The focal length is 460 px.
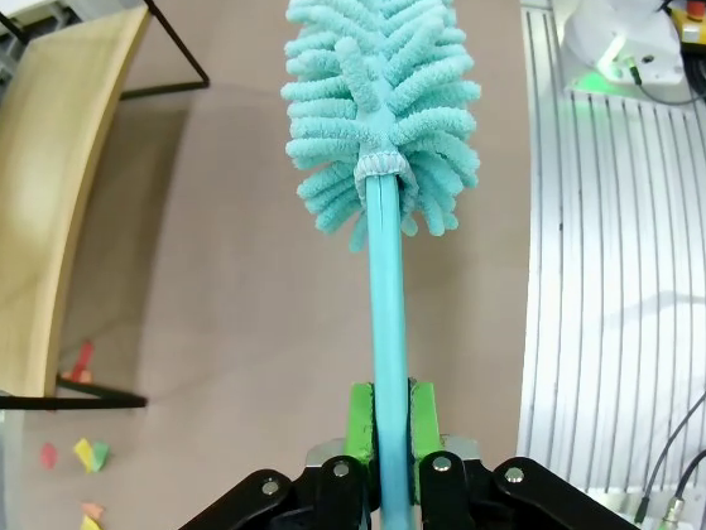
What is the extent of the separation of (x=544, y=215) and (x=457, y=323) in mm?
257

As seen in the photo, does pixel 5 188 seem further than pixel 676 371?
No

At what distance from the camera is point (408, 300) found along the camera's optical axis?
44.5 cm

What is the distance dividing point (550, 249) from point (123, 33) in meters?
0.575

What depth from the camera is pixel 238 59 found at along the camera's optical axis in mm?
553

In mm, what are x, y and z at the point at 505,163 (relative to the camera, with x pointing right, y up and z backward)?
(164, 110, -468)

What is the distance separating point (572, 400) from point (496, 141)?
33.5 cm

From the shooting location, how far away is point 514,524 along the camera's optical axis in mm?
88

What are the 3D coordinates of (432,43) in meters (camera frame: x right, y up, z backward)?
(0.025, 0.071, -0.133)

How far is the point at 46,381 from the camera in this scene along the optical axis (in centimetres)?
31.0

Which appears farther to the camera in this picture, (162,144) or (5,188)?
(162,144)

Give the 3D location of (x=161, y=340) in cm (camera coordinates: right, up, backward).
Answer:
(-21.2, -8.2, -47.2)

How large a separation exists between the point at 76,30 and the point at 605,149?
724mm

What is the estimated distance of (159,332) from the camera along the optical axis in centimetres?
47.4

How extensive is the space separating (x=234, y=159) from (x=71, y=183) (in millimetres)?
206

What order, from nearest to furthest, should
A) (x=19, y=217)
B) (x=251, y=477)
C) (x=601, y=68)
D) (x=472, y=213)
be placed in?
(x=251, y=477), (x=19, y=217), (x=472, y=213), (x=601, y=68)

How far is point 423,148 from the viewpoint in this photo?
13.6cm

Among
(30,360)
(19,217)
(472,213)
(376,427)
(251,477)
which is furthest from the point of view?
(472,213)

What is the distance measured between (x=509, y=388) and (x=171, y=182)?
44.2 centimetres

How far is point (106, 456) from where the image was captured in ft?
1.466

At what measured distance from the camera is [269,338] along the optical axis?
45.4cm

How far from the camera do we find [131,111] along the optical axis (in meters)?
0.562

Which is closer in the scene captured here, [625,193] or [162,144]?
[162,144]
